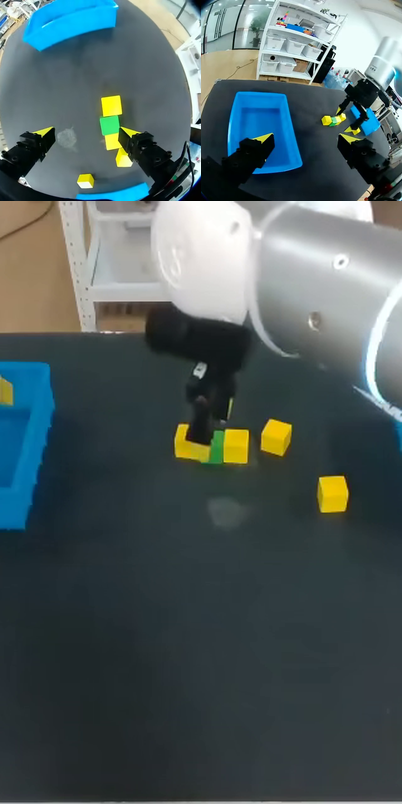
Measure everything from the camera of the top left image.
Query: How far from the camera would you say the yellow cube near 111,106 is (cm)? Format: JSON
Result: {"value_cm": 13}
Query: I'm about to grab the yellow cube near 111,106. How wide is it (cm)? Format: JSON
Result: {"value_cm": 3}
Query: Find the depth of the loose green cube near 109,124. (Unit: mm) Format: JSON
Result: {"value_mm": 127}
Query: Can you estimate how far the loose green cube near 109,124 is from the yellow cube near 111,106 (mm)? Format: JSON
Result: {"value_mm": 29}
